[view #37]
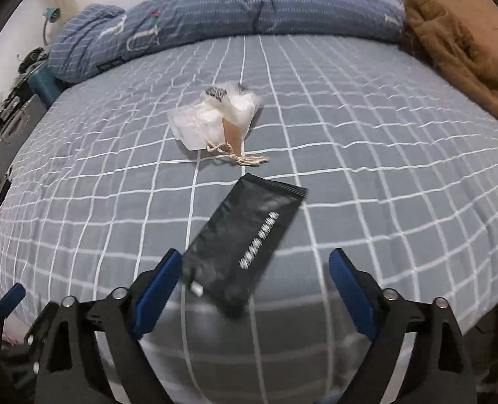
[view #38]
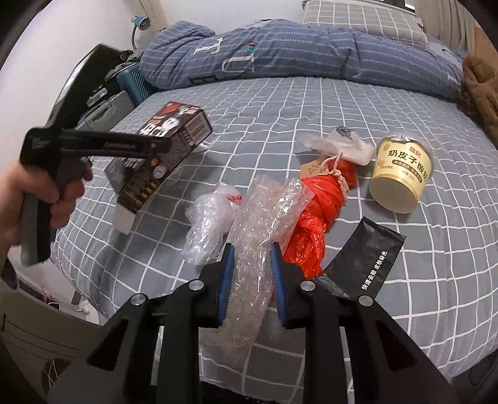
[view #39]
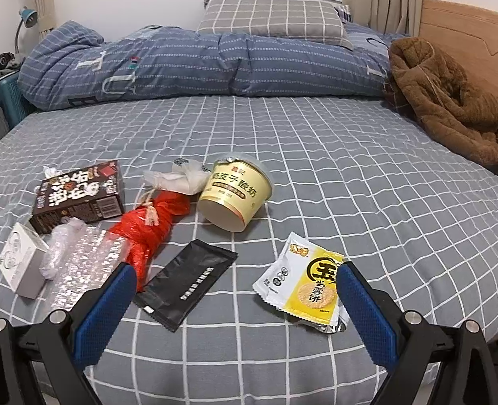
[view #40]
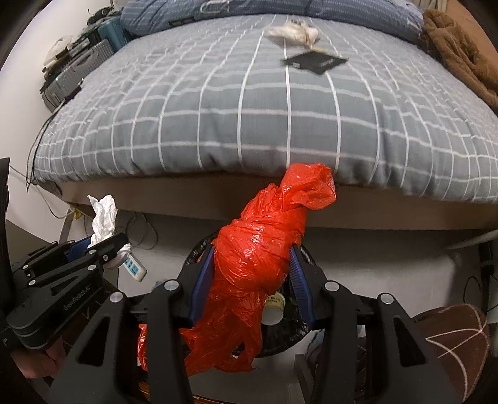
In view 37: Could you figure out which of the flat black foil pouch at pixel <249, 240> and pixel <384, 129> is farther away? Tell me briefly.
Pixel <384, 129> is the farther one.
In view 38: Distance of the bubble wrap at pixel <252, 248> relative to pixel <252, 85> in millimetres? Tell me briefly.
Approximately 692 mm.
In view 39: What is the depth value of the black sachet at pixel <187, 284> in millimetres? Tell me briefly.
Maybe 244 mm.
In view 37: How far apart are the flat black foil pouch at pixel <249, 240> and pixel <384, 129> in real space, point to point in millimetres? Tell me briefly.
It comes to 227 mm.
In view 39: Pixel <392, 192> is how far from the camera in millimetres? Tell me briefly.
Looks like 382 mm.
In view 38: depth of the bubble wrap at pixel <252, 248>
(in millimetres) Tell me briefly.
102 mm, roughly.
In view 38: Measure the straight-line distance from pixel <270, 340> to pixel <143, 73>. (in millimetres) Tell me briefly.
Straight line: 1207 mm.
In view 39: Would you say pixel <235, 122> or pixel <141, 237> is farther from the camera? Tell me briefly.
Pixel <235, 122> is farther.
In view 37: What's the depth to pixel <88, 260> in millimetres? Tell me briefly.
Roughly 158 mm.
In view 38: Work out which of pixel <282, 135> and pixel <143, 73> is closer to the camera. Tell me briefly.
I'd say pixel <282, 135>.
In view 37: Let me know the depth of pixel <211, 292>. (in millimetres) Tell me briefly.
131 mm, roughly.
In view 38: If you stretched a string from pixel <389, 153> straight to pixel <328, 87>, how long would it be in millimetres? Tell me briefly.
About 484 mm apart.
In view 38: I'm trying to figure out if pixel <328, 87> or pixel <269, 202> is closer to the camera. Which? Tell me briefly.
Pixel <269, 202> is closer.
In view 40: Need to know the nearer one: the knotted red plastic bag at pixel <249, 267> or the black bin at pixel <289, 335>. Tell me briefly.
The knotted red plastic bag sits closer.
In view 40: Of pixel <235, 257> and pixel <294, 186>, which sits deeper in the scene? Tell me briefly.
Looks like pixel <294, 186>.
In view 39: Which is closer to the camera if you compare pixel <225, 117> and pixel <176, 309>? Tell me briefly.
Pixel <176, 309> is closer.
